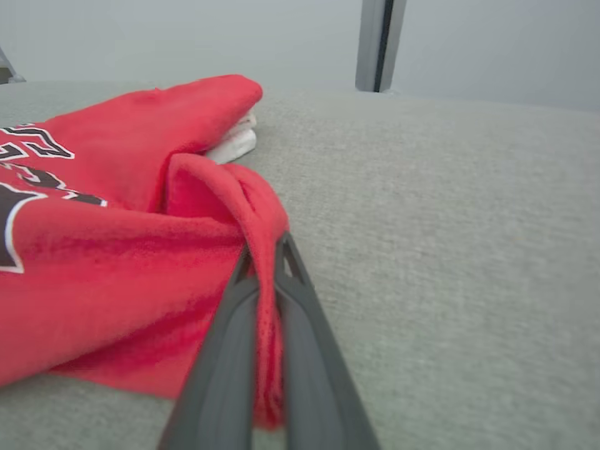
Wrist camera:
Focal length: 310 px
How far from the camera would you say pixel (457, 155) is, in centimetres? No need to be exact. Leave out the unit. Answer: 21
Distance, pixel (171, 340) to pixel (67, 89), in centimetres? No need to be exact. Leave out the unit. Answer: 41
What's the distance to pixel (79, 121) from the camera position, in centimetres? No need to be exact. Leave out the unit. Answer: 22
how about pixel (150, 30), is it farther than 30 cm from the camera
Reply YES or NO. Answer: YES
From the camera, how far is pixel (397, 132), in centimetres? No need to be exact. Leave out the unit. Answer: 23
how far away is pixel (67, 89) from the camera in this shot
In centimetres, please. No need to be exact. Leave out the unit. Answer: 35
